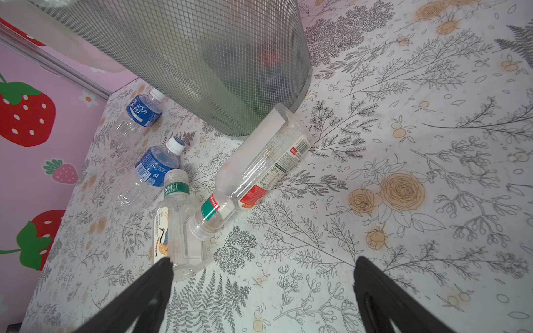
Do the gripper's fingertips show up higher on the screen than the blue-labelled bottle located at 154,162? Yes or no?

No.

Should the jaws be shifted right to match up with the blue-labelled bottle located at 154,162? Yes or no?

No.

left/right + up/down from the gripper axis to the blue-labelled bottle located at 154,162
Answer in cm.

Move the gripper 19.6 cm to the left and 6.7 cm down.

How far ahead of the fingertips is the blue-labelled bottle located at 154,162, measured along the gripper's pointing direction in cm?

That'd be 24.6 cm.

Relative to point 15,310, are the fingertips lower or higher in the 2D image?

In the 2D image, the fingertips appear higher than point 15,310.

